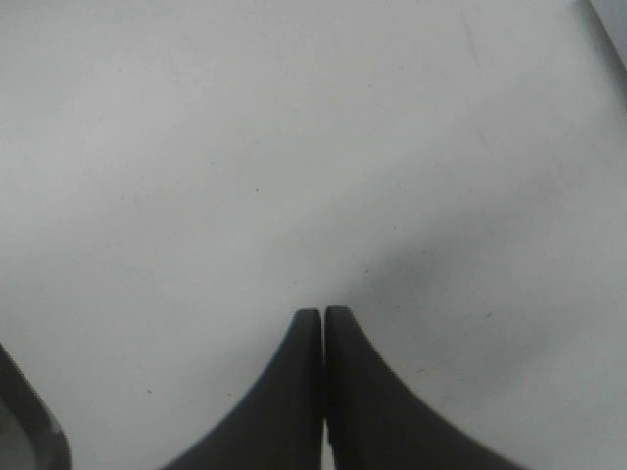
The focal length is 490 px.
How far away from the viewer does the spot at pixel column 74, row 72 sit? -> 224 mm
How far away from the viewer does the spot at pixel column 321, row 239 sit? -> 231 mm
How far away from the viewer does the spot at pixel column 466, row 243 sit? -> 233 mm
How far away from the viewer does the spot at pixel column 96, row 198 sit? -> 232 mm
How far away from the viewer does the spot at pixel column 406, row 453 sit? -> 63 mm
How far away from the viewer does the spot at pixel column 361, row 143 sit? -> 225 mm
